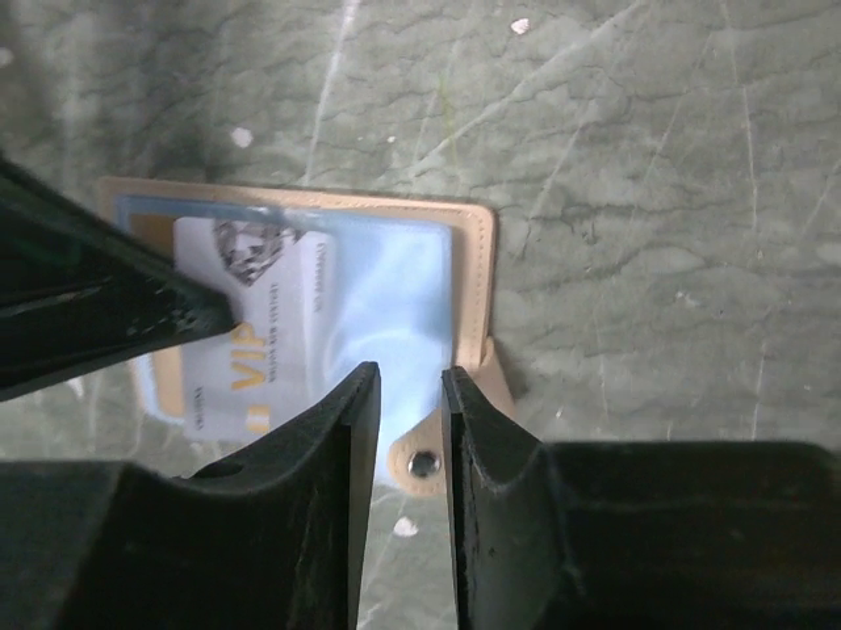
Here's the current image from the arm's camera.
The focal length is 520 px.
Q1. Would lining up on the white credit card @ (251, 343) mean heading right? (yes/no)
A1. no

